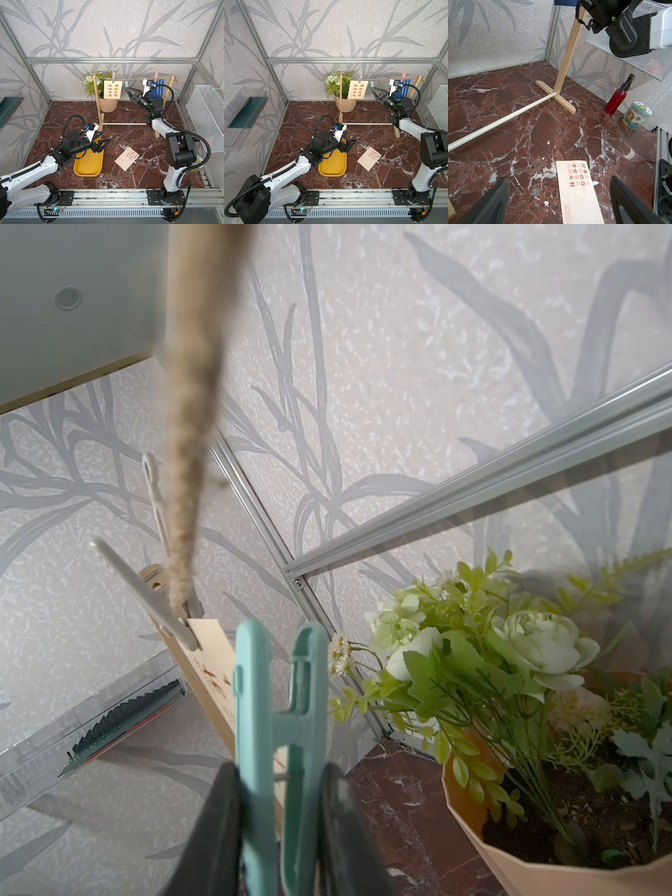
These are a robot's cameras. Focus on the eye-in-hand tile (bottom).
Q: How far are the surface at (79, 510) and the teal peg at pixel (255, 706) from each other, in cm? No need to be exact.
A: 79
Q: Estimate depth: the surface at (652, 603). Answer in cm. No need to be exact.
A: 35
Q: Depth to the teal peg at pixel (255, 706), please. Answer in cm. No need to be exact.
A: 7
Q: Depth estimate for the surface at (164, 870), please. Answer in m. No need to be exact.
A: 0.66
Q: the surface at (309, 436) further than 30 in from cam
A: no
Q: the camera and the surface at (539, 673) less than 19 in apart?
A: yes
